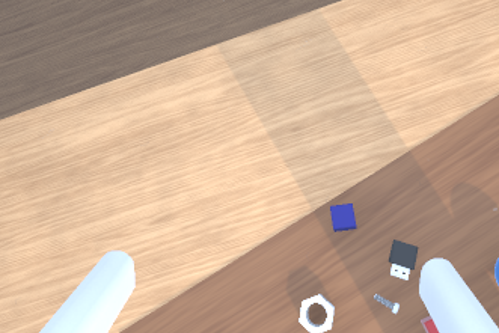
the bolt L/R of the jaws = right
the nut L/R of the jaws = right
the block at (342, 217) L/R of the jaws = right
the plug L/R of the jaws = right
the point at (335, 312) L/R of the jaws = right
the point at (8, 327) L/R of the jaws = left
